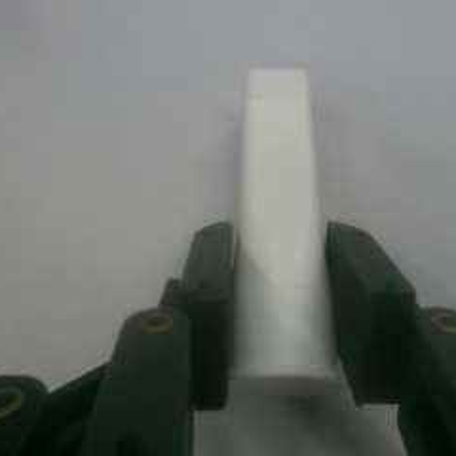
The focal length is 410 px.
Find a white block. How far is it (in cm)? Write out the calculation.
Location: (276, 190)
Edge pixels: (238, 237), (322, 230)
Size in pixels = sqrt((322 - 238)**2 + (237 - 230)**2) = 84 px
Physical size ~ 1.6 cm
Distance from the camera = focal length * physical size / size in pixels = 410 * 1.6 / 84 = 7.8 cm
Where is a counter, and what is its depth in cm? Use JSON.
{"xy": [29, 143], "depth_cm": 14.0}
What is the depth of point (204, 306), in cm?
6.5
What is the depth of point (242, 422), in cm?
10.1
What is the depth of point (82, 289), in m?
0.117
